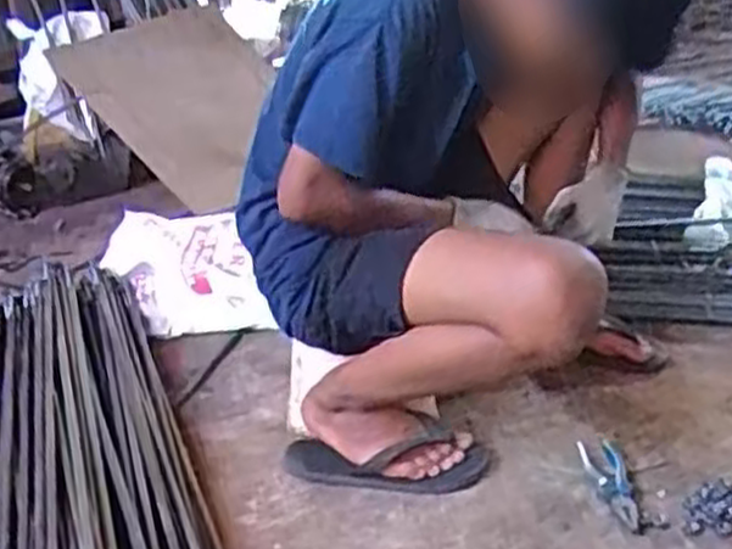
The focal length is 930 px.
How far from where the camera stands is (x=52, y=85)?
2.430 metres

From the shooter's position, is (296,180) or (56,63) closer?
(296,180)

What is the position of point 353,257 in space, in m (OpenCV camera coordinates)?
(-0.015, -0.021, 1.139)

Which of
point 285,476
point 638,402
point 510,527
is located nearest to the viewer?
point 510,527

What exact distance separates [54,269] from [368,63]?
0.901 metres

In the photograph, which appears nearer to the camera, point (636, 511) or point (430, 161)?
point (636, 511)

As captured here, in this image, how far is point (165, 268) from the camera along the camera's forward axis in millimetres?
1661

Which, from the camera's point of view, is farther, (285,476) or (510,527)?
(285,476)

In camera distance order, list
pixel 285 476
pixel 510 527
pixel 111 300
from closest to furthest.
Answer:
pixel 510 527
pixel 285 476
pixel 111 300

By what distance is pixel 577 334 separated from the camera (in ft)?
3.176

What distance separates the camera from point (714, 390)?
1397mm

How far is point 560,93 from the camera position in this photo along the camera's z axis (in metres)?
1.324

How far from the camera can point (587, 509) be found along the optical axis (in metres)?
1.150

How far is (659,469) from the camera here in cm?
122.3

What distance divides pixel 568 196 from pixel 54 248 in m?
1.274

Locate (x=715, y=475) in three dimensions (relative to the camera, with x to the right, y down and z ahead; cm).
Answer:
(45.3, 26.1, 120.9)

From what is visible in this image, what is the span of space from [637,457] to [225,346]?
2.277 ft

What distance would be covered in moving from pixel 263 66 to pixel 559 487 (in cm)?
166.8

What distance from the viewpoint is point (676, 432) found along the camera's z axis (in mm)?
1308

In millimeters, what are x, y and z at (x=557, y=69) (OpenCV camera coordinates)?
(264, -283, 1285)

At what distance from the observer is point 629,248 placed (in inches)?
66.78

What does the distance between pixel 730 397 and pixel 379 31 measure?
2.479ft

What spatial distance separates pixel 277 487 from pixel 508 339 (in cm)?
42.1
